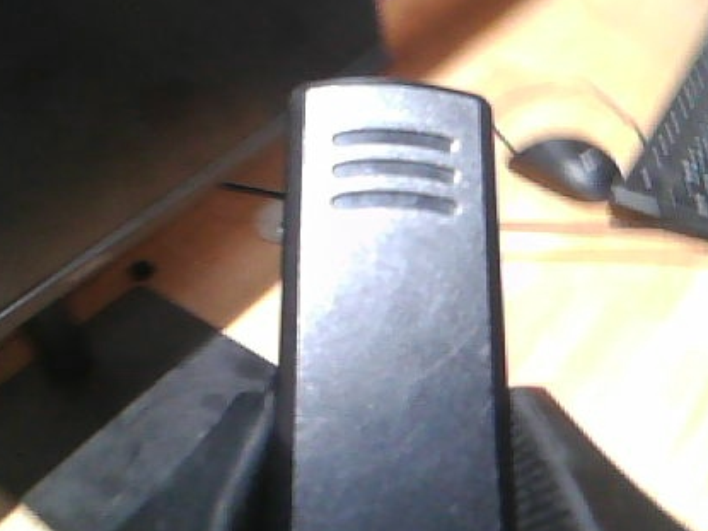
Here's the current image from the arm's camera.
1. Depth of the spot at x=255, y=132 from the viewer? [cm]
53.5
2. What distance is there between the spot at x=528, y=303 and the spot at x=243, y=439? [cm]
55.1
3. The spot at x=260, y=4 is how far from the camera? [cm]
50.0
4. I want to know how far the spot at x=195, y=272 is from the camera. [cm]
69.9
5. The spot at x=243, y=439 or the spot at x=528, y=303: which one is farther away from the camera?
spot at x=528, y=303
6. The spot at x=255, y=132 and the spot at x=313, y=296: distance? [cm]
44.5
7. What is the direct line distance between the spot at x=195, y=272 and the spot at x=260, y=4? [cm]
26.7
